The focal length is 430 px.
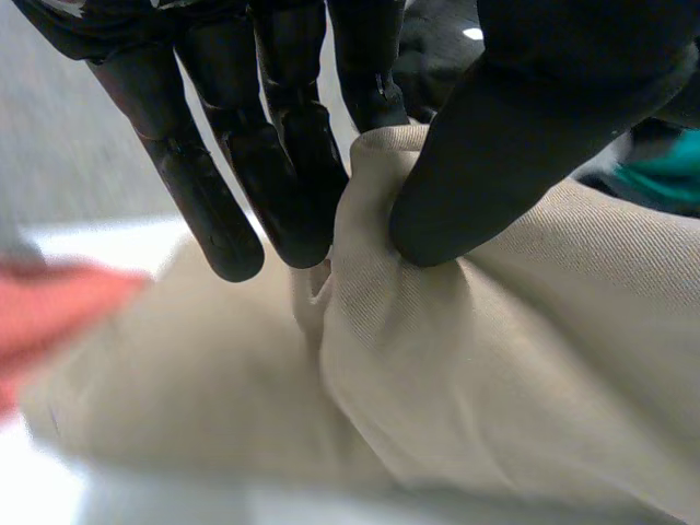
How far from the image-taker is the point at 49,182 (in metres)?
0.569

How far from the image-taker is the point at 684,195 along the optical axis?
482 millimetres

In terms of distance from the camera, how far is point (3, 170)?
21.56 inches

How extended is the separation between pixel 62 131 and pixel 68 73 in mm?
73

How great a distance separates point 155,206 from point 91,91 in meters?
0.166

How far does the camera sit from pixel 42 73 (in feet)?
1.745

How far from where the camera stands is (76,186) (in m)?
0.582

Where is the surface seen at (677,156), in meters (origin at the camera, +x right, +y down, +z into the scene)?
(0.371, -0.124, 0.483)

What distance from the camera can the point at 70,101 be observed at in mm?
550

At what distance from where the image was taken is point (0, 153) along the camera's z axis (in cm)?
54.2

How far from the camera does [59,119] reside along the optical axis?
55.2 cm

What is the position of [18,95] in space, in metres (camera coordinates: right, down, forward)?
(-0.414, -0.212, 0.530)

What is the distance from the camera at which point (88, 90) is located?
1.815 ft

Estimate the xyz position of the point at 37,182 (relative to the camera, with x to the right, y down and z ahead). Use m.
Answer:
(-0.416, -0.112, 0.564)
